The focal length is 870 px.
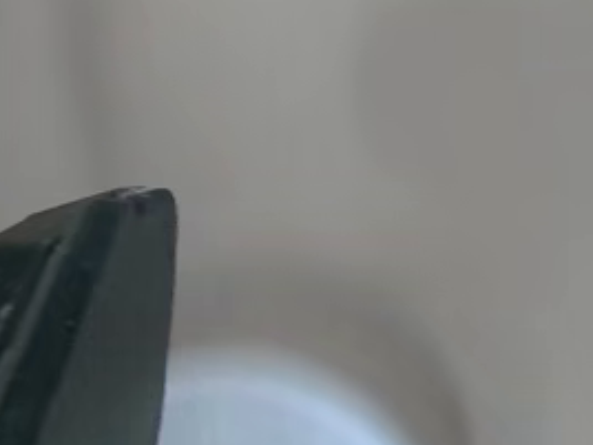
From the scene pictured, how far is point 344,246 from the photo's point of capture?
0.144 meters

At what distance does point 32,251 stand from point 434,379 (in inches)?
3.28

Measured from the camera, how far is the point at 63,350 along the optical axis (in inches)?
2.65

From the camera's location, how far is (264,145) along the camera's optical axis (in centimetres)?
14.6

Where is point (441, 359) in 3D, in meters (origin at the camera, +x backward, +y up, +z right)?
(-0.142, -0.022, 0.024)

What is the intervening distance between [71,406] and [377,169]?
85 mm

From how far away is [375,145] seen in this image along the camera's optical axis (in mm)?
145

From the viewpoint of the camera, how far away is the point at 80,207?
85 mm

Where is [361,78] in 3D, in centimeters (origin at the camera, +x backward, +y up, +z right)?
(-14.5, 2.4, 1.1)

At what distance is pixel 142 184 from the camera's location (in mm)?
147

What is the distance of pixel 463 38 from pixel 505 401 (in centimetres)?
6.0

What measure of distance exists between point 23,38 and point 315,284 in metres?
0.065

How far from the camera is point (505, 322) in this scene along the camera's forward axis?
14.1cm

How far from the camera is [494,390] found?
5.54 inches

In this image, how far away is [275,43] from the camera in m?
0.147

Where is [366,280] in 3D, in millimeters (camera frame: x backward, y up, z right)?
(-144, -9, 12)

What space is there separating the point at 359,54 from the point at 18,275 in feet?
0.283
